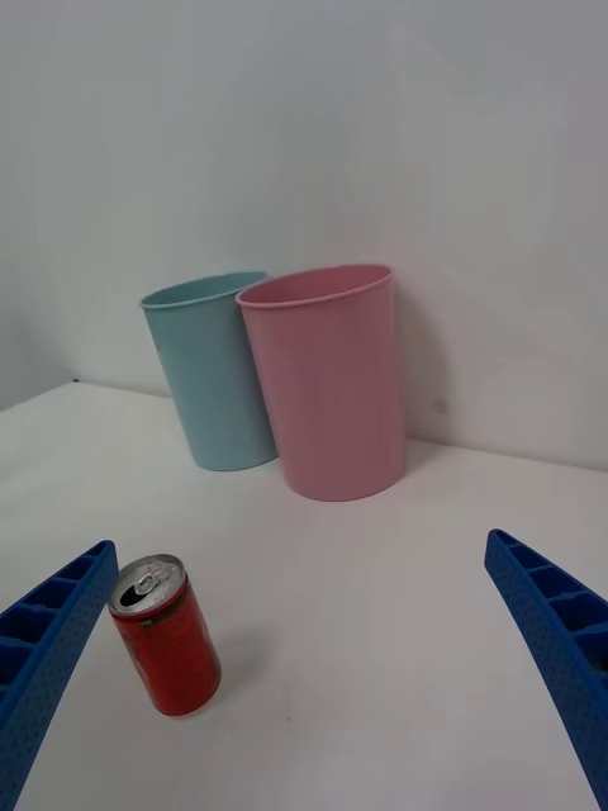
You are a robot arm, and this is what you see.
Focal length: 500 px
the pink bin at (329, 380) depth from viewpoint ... 47.6 centimetres
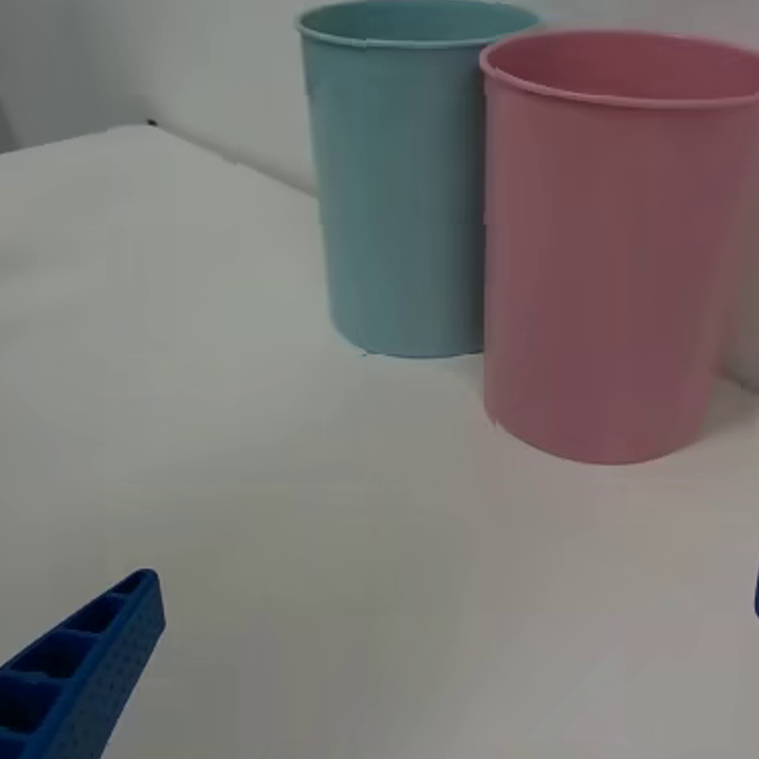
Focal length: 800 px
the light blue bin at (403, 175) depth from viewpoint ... 50.3 centimetres
